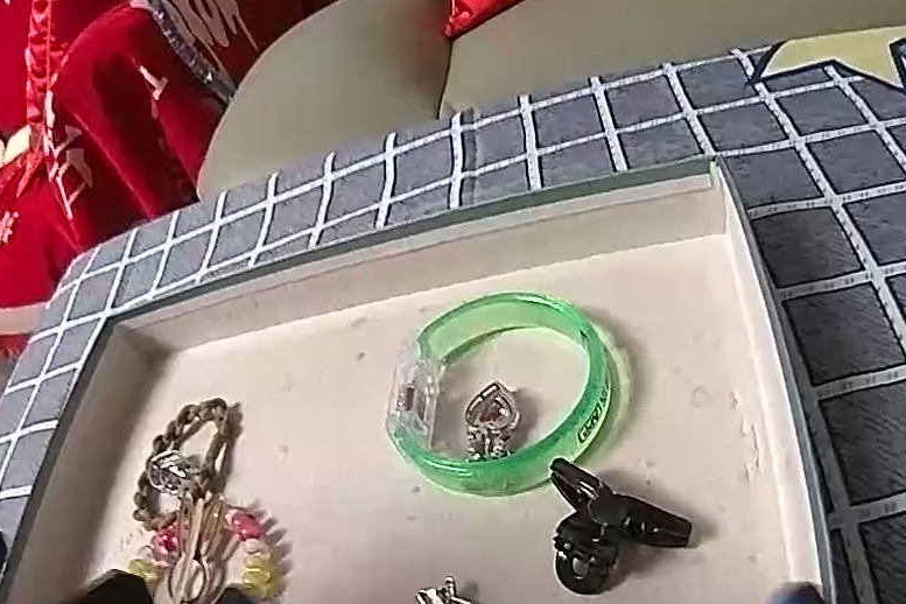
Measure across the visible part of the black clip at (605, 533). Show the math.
Real size ~ 3.0 cm
Opposite edges: (576, 593), (624, 495)
Apparent size = sqrt((624 - 576)**2 + (593 - 495)**2) = 109 px
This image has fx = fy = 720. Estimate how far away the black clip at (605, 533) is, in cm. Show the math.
Depth = focal length * real size / apparent size = 720 * 3.0 / 109 = 19.8 cm
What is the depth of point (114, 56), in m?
0.681
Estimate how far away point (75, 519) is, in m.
0.271
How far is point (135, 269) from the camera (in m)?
0.405
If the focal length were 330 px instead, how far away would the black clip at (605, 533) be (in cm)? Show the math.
Depth = focal length * real size / apparent size = 330 * 3.0 / 109 = 9.1 cm
